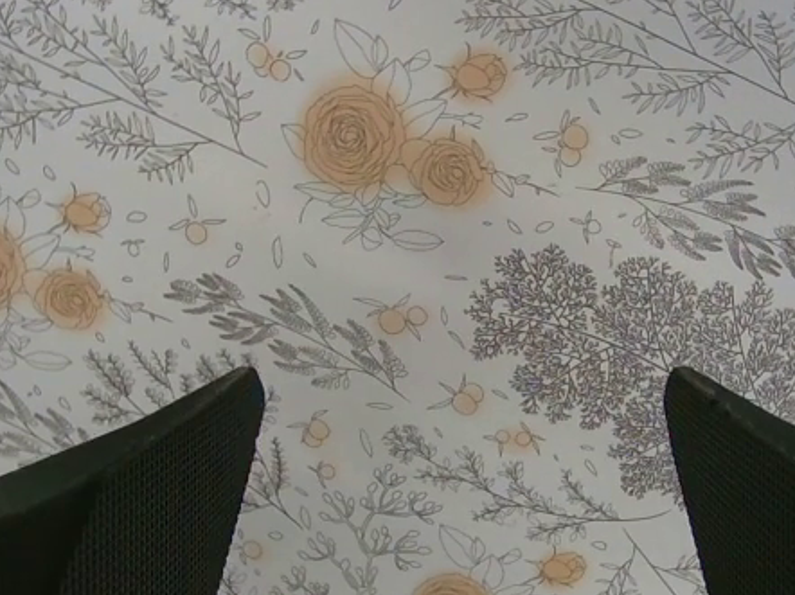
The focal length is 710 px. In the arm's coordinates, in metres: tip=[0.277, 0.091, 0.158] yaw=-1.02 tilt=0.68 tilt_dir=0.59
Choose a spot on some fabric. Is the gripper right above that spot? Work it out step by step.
Fabric: at (464, 141)
Going straight down, the gripper lands at: (477, 270)
Gap right in the image ≈ -0.005 m
Gap up in the image ≈ 0.053 m
Image right, in the arm's axes = (cos(yaw), sin(yaw)) = (cos(-1.02), sin(-1.02)) = (0.523, -0.852)
Image up, in the arm's axes = (-sin(yaw), cos(yaw)) = (0.852, 0.523)
Move = gap right × image right + gap up × image up = -0.005 × (0.523, -0.852) + 0.053 × (0.852, 0.523) = (0.043, 0.032) m
Goal = tip + move = (0.277, 0.091) + (0.043, 0.032) = (0.320, 0.123) m
Length of the move = √(0.043² + 0.032²) = 0.054 m
Lined up (within 0.02 m)? 0.054 ≥ 0.02, so no
